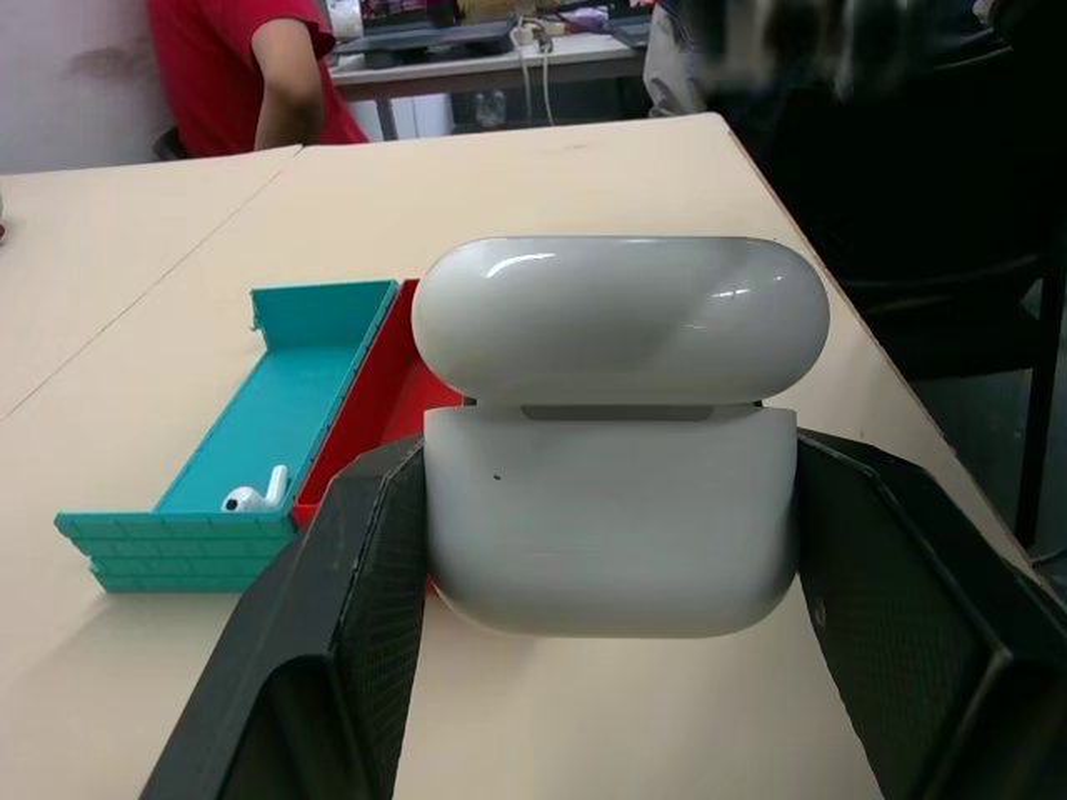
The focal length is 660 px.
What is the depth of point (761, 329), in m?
0.08
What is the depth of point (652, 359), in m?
0.08
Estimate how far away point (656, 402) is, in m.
0.08
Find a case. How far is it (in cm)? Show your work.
Position in the image: (609, 440)
Opposite edges: (621, 237), (621, 637)
Size in the image = 637 - 237 = 400 px
True size ≈ 5.1 cm
Depth = focal length * true size / size in the image = 660 * 5.1 / 400 = 8.4 cm
